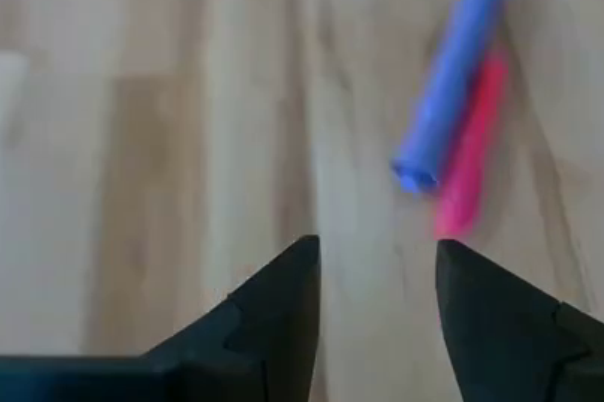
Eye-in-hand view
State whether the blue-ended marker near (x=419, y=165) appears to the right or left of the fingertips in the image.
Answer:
Right.
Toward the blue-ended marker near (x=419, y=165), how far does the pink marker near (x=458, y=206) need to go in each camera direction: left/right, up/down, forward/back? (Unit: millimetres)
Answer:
Left: 15 millimetres; up: 16 millimetres; back: 1 millimetre.
